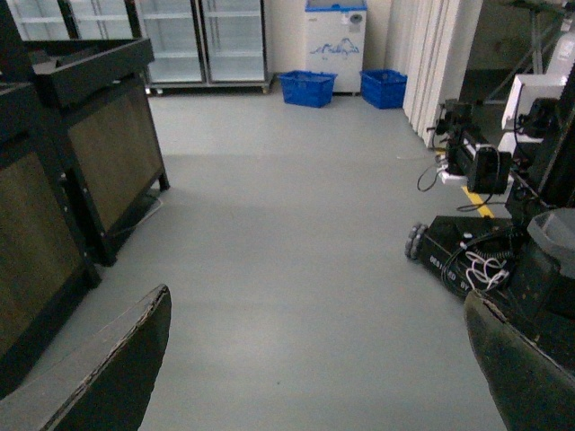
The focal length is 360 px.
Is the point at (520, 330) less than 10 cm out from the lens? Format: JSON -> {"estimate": true}
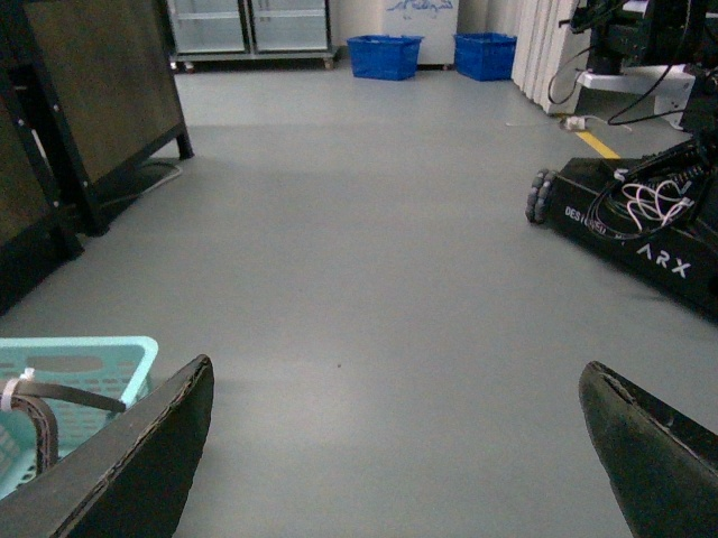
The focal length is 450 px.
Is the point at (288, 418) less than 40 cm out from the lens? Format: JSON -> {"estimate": false}
